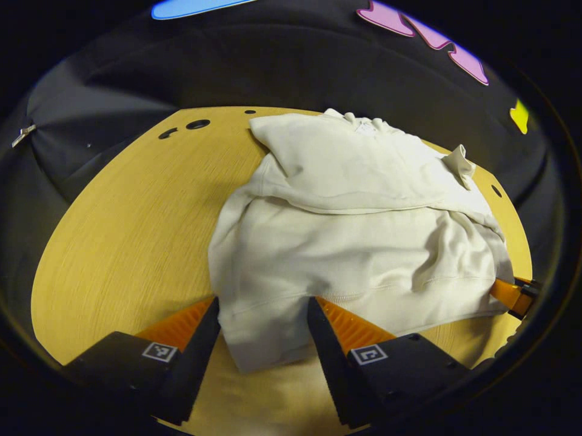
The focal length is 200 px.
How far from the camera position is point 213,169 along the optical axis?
0.248 metres

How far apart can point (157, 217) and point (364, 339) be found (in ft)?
0.773

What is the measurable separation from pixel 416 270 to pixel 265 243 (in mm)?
158

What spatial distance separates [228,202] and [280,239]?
0.236ft

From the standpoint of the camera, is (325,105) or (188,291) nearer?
(188,291)

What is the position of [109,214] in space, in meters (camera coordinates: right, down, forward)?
(-0.250, -0.008, 0.181)

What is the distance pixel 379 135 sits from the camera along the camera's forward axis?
0.355m

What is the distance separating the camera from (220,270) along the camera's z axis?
15.4 centimetres

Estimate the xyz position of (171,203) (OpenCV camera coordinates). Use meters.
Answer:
(-0.144, -0.021, 0.202)

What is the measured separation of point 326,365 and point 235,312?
0.080 metres

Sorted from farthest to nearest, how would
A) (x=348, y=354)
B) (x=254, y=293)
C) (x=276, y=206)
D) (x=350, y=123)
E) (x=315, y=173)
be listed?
(x=350, y=123) → (x=315, y=173) → (x=276, y=206) → (x=254, y=293) → (x=348, y=354)

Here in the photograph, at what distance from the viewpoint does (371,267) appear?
15.4 centimetres

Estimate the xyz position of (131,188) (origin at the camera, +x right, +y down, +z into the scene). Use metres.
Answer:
(-0.236, -0.053, 0.216)

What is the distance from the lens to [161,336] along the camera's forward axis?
2.54 inches

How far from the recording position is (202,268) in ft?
0.520

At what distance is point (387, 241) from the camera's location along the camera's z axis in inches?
7.35

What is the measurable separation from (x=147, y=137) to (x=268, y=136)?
295mm

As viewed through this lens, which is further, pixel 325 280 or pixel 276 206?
pixel 276 206

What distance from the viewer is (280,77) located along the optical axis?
0.308 m

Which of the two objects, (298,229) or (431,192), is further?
(431,192)

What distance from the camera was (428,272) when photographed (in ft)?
0.514

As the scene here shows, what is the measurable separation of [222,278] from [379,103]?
0.481 metres

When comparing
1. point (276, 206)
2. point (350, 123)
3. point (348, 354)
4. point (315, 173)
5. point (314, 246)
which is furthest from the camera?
point (350, 123)
